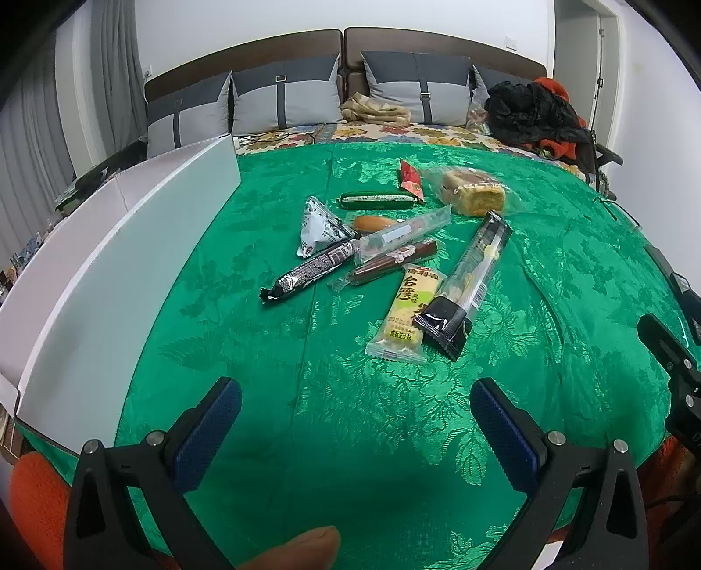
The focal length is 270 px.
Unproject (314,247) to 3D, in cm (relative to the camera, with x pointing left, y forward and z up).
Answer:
(3.8, 28.0, 3.9)

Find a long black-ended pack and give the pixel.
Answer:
(467, 281)

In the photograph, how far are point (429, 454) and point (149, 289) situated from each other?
285 mm

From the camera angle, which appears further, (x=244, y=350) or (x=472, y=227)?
(x=472, y=227)

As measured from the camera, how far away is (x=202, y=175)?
31.8cm

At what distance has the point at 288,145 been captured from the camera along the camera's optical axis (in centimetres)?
89.8

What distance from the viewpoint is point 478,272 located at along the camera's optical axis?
9.22 inches

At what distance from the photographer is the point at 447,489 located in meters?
0.12

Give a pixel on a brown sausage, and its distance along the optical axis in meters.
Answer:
(395, 261), 0.249 meters

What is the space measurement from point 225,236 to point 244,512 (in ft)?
1.03

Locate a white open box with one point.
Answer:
(114, 263)

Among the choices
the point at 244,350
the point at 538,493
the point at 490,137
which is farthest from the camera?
the point at 490,137

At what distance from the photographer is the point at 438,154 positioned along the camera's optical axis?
0.54m

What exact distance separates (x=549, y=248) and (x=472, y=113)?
124.2 centimetres

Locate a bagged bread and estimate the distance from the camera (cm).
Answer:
(476, 191), 31.0 cm

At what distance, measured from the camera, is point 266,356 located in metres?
0.20

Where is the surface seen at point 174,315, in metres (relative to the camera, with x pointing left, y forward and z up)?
(0.179, 0.233, -0.028)

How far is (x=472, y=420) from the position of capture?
154mm

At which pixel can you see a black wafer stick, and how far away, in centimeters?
(313, 268), 24.4 centimeters

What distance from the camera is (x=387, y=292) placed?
0.24 meters

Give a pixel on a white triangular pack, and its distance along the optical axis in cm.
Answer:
(320, 226), 27.5 cm

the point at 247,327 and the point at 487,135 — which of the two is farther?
the point at 487,135

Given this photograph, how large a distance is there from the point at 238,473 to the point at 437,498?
0.13m
